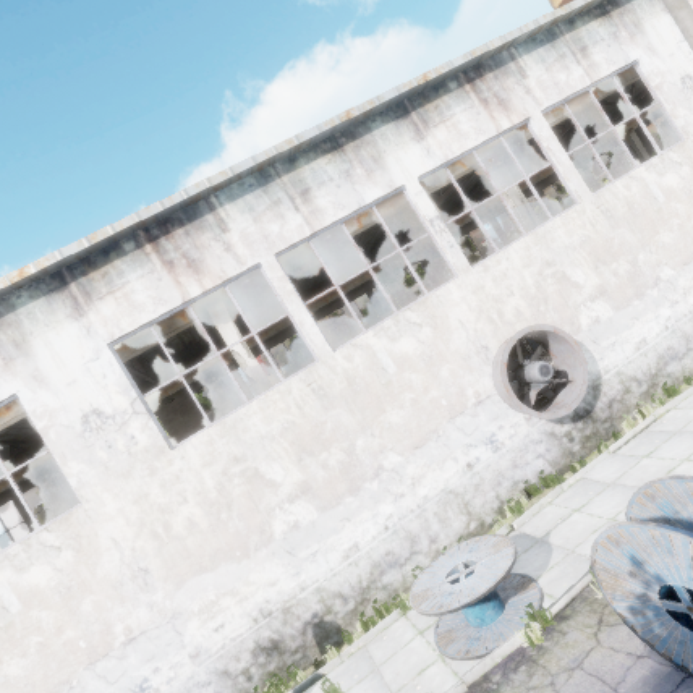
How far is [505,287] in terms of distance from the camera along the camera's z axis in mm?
12942

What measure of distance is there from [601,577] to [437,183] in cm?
1279

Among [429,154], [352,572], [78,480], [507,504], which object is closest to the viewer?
[78,480]

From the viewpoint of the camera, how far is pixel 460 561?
9417 mm

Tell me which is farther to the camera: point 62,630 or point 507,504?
point 507,504

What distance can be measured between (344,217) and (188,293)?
13.4 feet

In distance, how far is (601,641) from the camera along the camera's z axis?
23.1ft

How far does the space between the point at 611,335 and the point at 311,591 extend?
378 inches

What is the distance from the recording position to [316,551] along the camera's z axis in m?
11.1

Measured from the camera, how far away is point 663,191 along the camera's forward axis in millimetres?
14314

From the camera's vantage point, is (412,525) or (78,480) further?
(412,525)

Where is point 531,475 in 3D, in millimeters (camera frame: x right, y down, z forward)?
(4394, 3062, 12340)

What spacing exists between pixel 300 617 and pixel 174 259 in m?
8.18

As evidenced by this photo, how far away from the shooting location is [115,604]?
10180mm

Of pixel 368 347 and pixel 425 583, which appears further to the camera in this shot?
pixel 368 347

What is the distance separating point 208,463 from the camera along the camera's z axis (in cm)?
1092

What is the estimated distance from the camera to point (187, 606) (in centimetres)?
1043

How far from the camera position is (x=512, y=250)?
13.1 metres

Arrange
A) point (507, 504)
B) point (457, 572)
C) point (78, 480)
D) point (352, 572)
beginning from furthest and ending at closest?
1. point (507, 504)
2. point (352, 572)
3. point (78, 480)
4. point (457, 572)

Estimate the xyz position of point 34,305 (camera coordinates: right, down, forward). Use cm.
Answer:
(-651, -86, 1071)

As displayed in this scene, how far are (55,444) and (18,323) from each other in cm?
263

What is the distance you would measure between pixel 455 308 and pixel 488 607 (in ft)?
21.7

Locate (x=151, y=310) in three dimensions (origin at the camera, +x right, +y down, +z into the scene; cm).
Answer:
(-424, -79, 1117)
